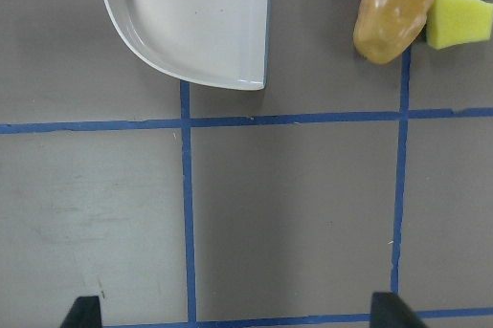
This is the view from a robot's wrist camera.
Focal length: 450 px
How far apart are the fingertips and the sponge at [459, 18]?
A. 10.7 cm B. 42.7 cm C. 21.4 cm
B.
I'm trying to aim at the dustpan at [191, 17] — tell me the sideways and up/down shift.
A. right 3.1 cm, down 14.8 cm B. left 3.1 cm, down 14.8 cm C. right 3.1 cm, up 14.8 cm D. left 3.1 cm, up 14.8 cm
D.
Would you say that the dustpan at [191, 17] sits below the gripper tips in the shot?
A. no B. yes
A.
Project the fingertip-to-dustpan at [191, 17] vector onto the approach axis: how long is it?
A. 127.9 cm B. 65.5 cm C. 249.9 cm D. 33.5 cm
D.
